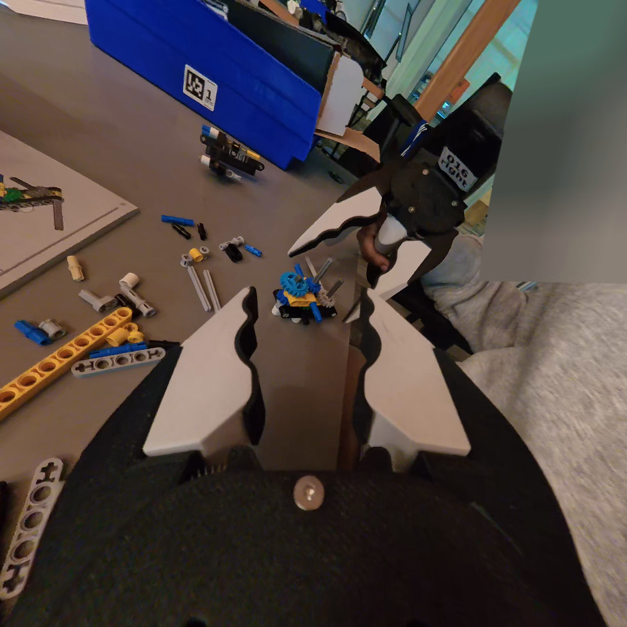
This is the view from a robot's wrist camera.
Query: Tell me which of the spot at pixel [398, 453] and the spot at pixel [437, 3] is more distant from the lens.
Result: The spot at pixel [437, 3] sits farther back.
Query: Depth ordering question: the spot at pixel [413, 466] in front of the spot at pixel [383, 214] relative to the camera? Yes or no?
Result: yes
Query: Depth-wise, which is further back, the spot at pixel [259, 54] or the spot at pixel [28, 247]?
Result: The spot at pixel [259, 54] is further.
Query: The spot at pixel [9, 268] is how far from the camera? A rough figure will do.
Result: 5 inches.
